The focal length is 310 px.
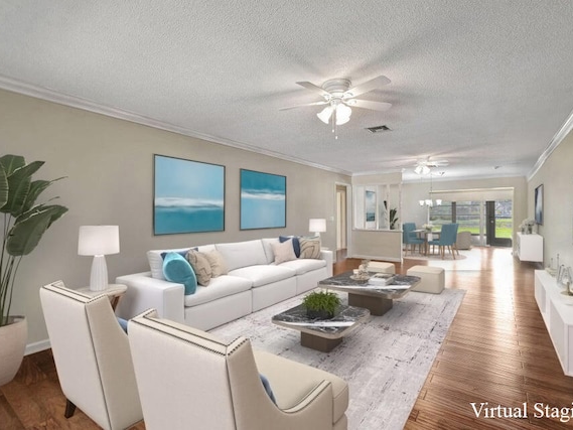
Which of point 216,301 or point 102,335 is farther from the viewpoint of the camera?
point 216,301

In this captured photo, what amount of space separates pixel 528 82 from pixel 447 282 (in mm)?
3874

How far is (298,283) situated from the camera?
4836 millimetres

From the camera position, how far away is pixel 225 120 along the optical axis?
3.98 m

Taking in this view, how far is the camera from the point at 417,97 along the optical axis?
3.16 m

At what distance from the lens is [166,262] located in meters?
3.39

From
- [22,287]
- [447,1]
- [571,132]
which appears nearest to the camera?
[447,1]

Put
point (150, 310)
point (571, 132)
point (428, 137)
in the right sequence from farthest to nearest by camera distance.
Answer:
1. point (428, 137)
2. point (571, 132)
3. point (150, 310)

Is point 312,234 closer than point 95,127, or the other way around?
point 95,127

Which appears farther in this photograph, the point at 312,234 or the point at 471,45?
the point at 312,234

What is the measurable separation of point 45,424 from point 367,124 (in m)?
4.21

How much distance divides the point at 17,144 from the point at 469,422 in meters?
4.26

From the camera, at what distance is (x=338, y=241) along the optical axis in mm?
10437

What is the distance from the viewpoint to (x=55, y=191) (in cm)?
318

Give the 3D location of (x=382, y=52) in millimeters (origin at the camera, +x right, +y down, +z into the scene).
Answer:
(715, -1206, 2292)

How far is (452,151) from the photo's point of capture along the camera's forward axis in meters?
5.82

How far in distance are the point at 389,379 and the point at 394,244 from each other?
620 cm

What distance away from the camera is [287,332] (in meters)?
3.38

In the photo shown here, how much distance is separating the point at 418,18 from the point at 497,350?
2916 mm

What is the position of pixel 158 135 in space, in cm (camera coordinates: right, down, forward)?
(-167, -104, 412)

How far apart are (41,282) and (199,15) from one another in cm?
288

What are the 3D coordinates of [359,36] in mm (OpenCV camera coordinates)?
(494, -1208, 2091)

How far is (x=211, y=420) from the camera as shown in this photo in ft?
3.45
